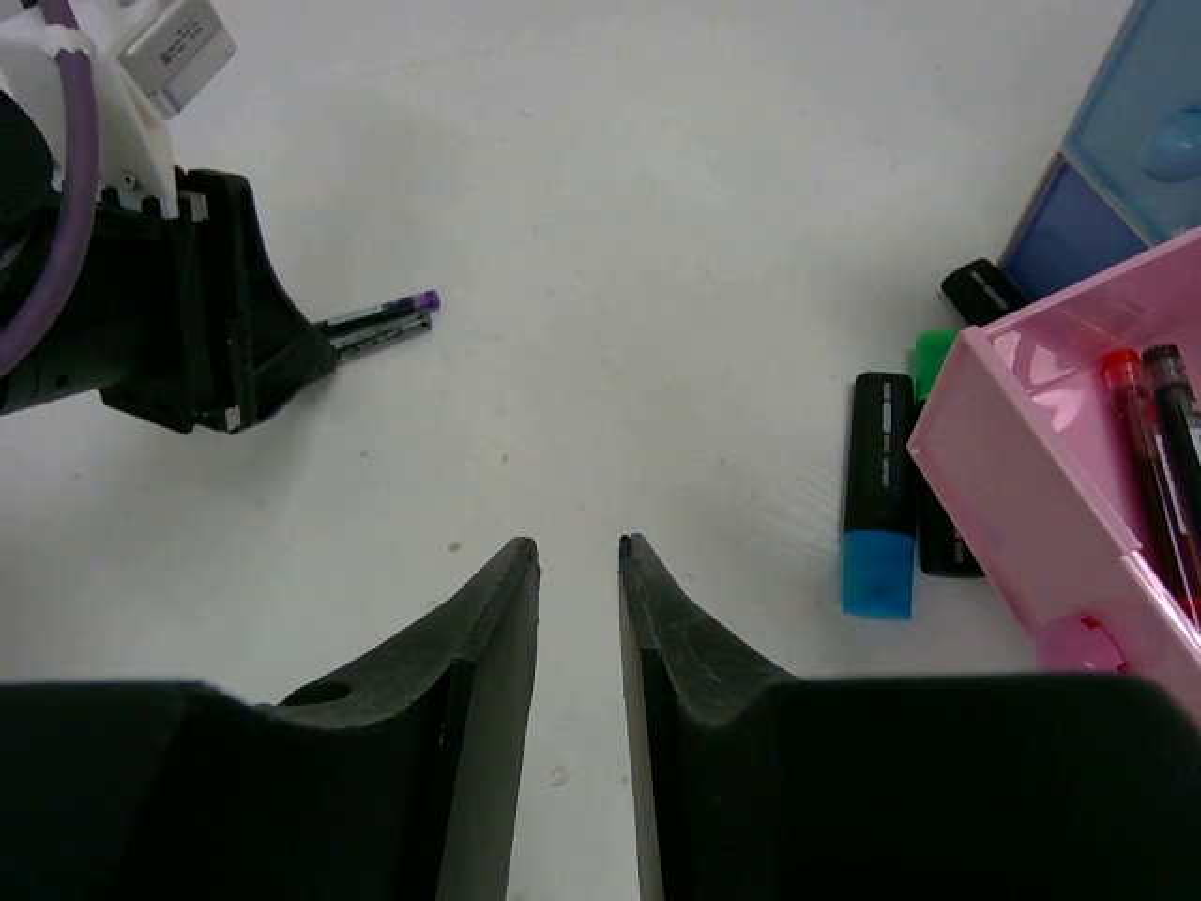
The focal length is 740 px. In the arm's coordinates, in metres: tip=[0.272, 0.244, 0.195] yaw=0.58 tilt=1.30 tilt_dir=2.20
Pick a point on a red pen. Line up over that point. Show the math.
Red pen: at (1173, 543)
Going straight down, the gripper lands at: (668, 673)
Error right in the image ~ 0.150 m
Error up in the image ~ 0.016 m
Image right, in the arm's axes = (cos(yaw), sin(yaw)) = (cos(0.58), sin(0.58)) = (0.836, 0.548)
Image up, in the arm's axes = (-sin(yaw), cos(yaw)) = (-0.548, 0.836)
Move = error right * image right + error up * image up = 0.150 * (0.836, 0.548) + 0.016 * (-0.548, 0.836) = (0.117, 0.096) m
New position = tip + move = (0.272, 0.244) + (0.117, 0.096) = (0.389, 0.340) m
Length of the move = sqrt(0.117**2 + 0.096**2) = 0.151 m
Lined up before moving (within 0.02 m)? 0.151 >= 0.02, so no
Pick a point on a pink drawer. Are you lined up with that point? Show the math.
Pink drawer: at (1016, 445)
Going straight down, the gripper lands at: (668, 673)
Error right in the image ~ 0.096 m
Error up in the image ~ 0.027 m
Image right, in the arm's axes = (cos(yaw), sin(yaw)) = (cos(0.58), sin(0.58)) = (0.836, 0.548)
Image up, in the arm's axes = (-sin(yaw), cos(yaw)) = (-0.548, 0.836)
Move = error right * image right + error up * image up = 0.096 * (0.836, 0.548) + 0.027 * (-0.548, 0.836) = (0.065, 0.075) m
New position = tip + move = (0.272, 0.244) + (0.065, 0.075) = (0.337, 0.319) m
Length of the move = sqrt(0.065**2 + 0.075**2) = 0.099 m
Lined up (within 0.02 m)? 0.099 >= 0.02, so no
